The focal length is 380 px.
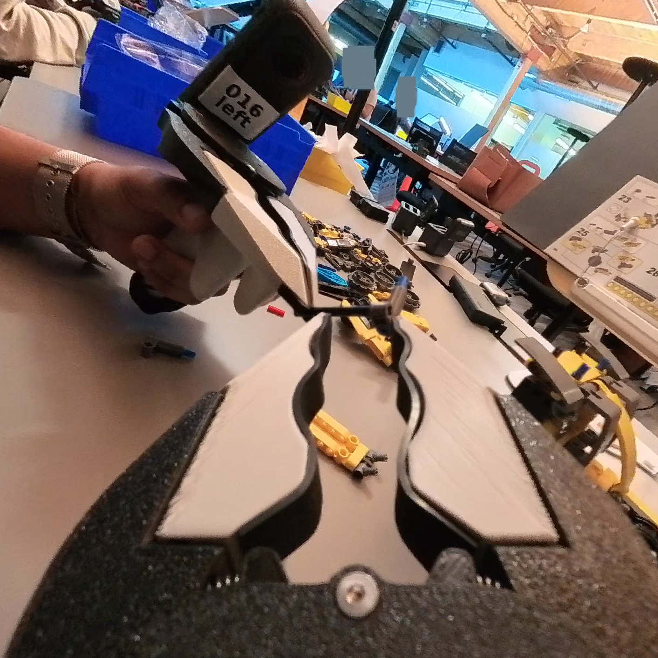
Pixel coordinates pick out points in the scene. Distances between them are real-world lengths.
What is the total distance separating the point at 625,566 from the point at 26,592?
18.8 cm

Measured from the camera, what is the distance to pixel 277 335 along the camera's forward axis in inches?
13.11

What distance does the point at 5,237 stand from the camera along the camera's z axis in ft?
0.982

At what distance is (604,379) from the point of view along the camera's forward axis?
0.214 m

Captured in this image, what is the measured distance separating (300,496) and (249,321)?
275 mm

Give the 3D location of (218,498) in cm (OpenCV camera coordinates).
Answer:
(-2.0, 3.2, 6.9)

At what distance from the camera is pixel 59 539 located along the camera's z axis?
15.7 centimetres

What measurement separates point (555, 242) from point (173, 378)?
17.34 inches

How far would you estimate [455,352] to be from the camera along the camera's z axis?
454 millimetres

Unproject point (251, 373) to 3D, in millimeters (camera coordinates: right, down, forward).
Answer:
(-20, 13, 104)

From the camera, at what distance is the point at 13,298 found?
0.254 metres

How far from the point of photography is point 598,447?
17.7 cm

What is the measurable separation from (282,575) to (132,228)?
25.1 centimetres

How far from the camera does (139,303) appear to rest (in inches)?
11.02

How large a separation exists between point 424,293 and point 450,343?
0.132 m

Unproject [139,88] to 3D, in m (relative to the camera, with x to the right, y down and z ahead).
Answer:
(-0.223, -0.286, 0.501)

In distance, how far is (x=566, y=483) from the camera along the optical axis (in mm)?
66
